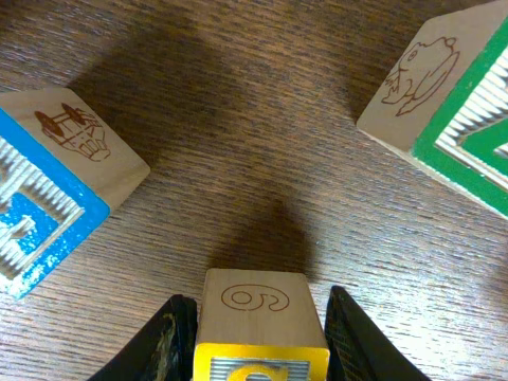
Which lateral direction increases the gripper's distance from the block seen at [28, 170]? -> Right.
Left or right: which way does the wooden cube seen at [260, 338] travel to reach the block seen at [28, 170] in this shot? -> Left.
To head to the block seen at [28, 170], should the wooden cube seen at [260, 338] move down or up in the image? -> Up.
